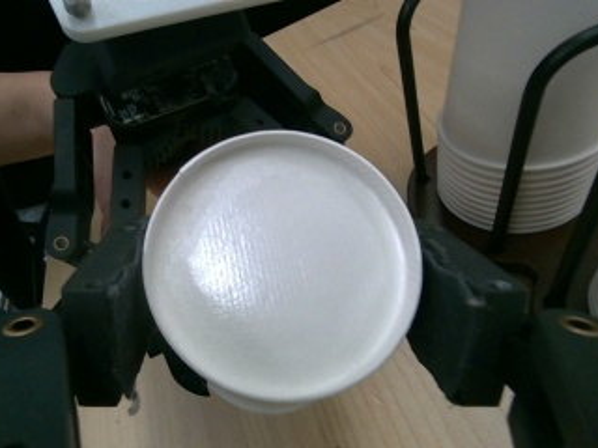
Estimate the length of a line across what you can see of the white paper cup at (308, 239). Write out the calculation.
Physical size ≈ 5.3 cm
Edge pixels: (186, 361), (377, 171)
Size in the image = √((377 − 186)² + (361 − 171)²) = 269 px
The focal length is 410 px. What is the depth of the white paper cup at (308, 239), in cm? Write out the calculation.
Distance from the camera = focal length × physical size / size in the image = 410 × 5.3 / 269 = 8.1 cm
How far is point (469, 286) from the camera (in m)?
0.071
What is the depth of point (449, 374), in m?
0.075
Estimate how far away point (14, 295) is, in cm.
41.5
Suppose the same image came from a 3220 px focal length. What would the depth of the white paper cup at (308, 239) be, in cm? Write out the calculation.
Distance from the camera = focal length × physical size / size in the image = 3220 × 5.3 / 269 = 63.4 cm
